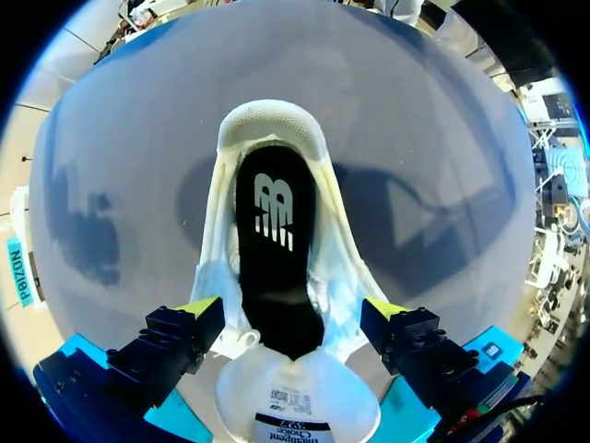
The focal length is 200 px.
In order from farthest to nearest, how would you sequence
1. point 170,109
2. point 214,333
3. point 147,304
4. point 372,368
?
1. point 372,368
2. point 147,304
3. point 170,109
4. point 214,333

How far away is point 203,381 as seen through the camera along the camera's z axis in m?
0.215

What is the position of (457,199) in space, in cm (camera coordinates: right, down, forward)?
(22.8, -3.6, 19.7)

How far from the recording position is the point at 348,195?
7.44 inches

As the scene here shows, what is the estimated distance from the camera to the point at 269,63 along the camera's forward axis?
16.4 centimetres

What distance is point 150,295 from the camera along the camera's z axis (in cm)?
19.2

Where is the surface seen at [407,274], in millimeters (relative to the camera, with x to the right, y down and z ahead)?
(141, 60, 205)

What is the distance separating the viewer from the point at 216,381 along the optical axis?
21.5 centimetres

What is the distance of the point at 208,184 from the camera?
18.0 centimetres

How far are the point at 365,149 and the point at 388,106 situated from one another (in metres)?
0.070

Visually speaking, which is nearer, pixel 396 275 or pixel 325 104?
pixel 325 104

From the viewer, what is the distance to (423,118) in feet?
0.593

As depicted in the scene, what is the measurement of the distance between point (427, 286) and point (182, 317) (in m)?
0.274

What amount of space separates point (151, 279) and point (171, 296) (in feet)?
0.111

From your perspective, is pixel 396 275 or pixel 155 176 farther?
pixel 396 275

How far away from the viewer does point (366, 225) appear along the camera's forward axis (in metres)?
0.194

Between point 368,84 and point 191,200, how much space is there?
23.9 cm
